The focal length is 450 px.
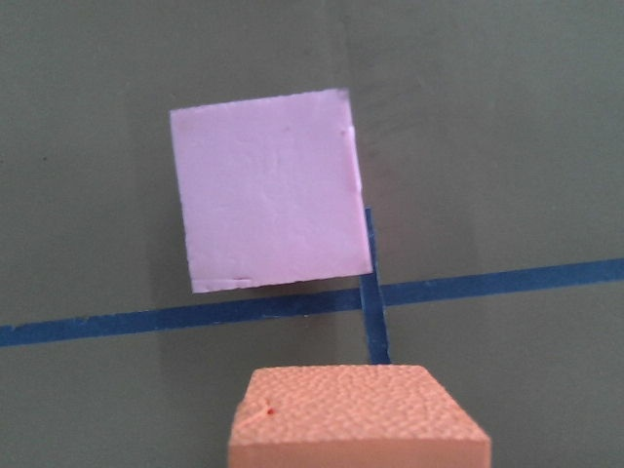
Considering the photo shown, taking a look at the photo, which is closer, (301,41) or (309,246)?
(309,246)

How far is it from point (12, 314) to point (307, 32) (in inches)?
7.62

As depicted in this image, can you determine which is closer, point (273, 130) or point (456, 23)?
point (273, 130)

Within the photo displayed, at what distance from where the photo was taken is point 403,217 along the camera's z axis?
8.24 inches

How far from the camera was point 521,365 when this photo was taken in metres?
0.206

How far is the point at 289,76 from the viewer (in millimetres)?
212

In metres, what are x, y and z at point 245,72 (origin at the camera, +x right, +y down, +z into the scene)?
(-0.031, -0.077, 0.213)

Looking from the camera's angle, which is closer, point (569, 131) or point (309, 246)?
point (309, 246)

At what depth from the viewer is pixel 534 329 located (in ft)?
0.676

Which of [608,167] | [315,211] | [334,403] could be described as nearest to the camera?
[334,403]

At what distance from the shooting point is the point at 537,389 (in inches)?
8.09

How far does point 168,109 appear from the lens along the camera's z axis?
8.41 inches

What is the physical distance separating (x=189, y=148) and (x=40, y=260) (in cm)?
11.2

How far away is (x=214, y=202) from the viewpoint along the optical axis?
15.8 centimetres

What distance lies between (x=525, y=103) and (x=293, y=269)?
0.137 metres

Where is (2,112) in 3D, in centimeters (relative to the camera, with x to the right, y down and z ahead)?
(-14.9, -5.9, 21.7)

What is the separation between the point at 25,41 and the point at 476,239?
0.767 ft

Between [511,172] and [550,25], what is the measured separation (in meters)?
0.070

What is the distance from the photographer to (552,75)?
0.207 meters

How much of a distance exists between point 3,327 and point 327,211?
0.171m

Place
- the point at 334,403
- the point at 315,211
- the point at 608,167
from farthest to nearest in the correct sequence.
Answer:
the point at 608,167
the point at 315,211
the point at 334,403

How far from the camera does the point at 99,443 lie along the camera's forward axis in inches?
8.36

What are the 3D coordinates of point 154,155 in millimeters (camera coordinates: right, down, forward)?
(-74, -38, 214)
